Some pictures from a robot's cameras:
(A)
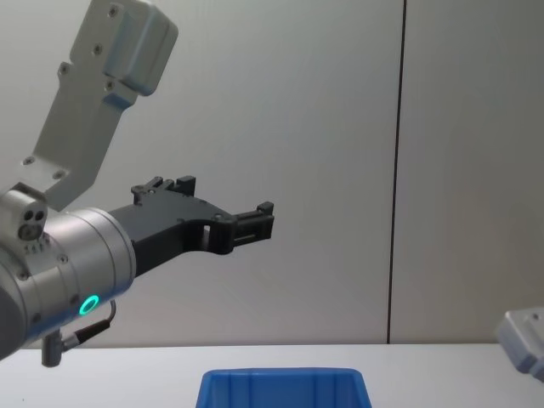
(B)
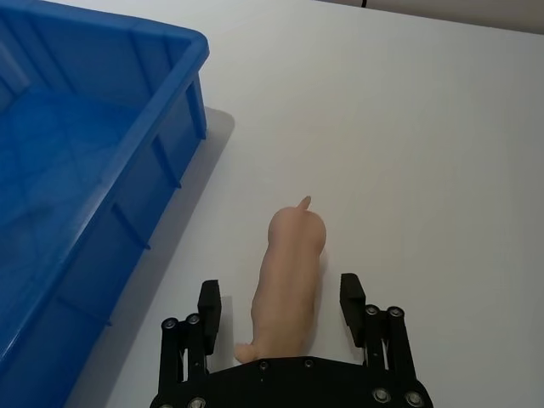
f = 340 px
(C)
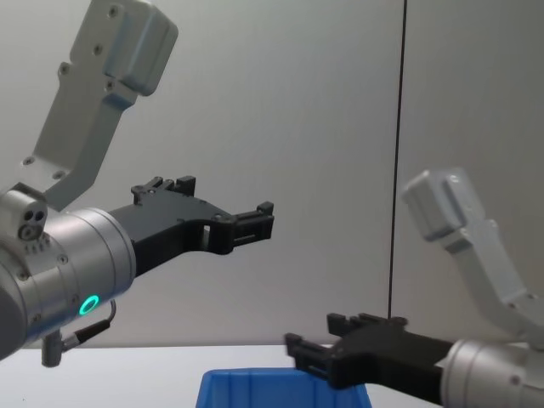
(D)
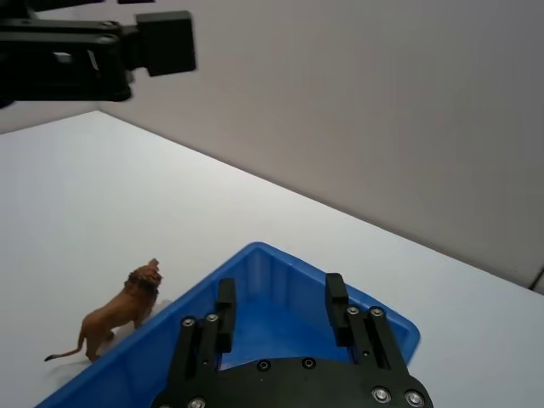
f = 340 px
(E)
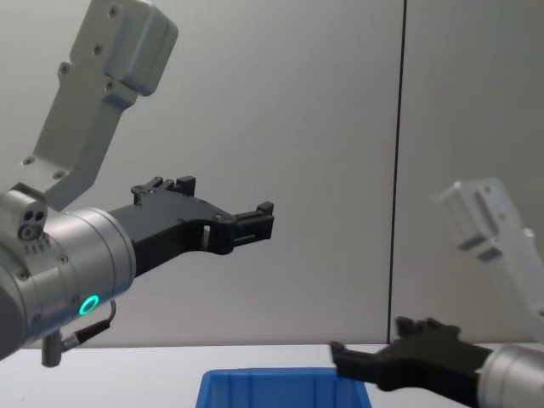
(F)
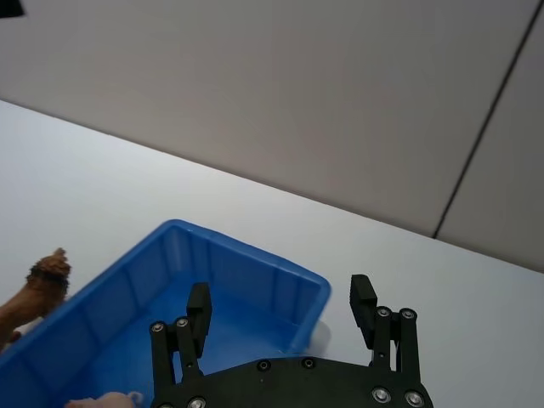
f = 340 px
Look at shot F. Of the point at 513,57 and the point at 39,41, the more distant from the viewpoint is the point at 39,41.
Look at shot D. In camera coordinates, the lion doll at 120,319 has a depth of 30.9 cm.
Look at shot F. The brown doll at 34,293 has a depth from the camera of 29.0 cm.
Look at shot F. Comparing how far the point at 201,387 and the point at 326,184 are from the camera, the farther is the point at 326,184.
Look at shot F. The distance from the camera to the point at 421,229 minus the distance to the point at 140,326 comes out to 14.4 cm.
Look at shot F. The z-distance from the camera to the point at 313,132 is 46.0 cm.
